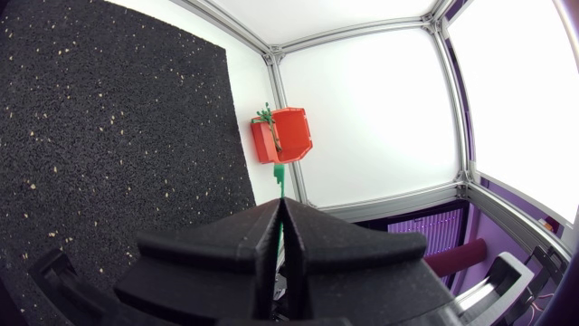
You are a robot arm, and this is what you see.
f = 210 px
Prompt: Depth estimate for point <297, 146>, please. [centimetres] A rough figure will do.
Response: 74 centimeters.

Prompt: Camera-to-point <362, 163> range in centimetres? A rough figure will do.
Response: 79 centimeters.

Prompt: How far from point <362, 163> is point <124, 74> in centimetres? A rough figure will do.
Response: 81 centimeters.

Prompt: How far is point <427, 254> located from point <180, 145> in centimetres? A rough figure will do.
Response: 334 centimeters.

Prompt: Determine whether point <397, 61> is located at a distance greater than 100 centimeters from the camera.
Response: No.

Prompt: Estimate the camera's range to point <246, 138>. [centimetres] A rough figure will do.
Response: 55 centimeters.

